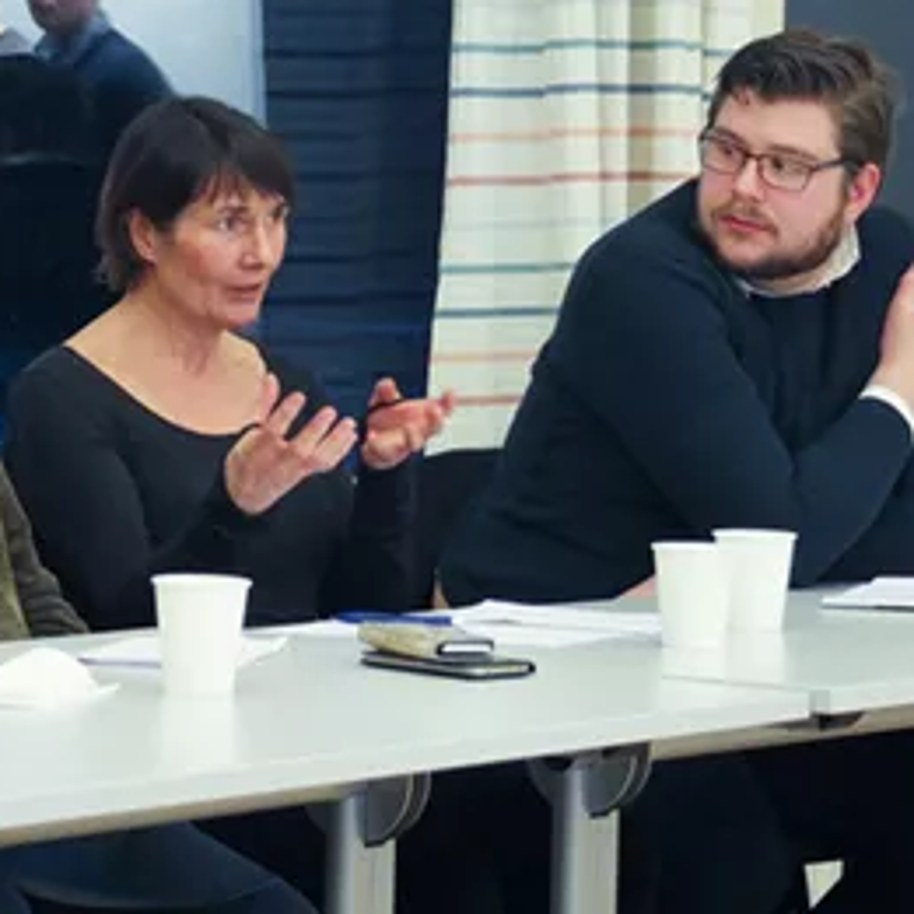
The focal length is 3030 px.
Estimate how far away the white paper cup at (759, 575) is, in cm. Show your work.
Opposite edges: (753, 528), (753, 634)
True span across the line of sight ≈ 9.7 cm
Span in pixels = 634 - 528 = 106 px
Distance = focal length × true span / span in pixels = 3030 × 9.7 / 106 = 277.3 cm
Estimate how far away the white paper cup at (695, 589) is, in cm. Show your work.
Opposite edges: (690, 542), (690, 651)
True span across the line of sight ≈ 9.6 cm
Span in pixels = 651 - 542 = 109 px
Distance = focal length × true span / span in pixels = 3030 × 9.6 / 109 = 266.9 cm
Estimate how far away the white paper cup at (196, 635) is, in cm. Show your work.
Opposite edges: (201, 574), (201, 696)
True span across the line of sight ≈ 9.2 cm
Span in pixels = 696 - 574 = 122 px
Distance = focal length × true span / span in pixels = 3030 × 9.2 / 122 = 228.5 cm
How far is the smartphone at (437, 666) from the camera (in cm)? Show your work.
Opposite edges: (361, 663), (536, 671)
True span across the line of sight ≈ 14.1 cm
Span in pixels = √((536 - 361)² + (671 - 663)²) = 175 px
Distance = focal length × true span / span in pixels = 3030 × 14.1 / 175 = 244.1 cm
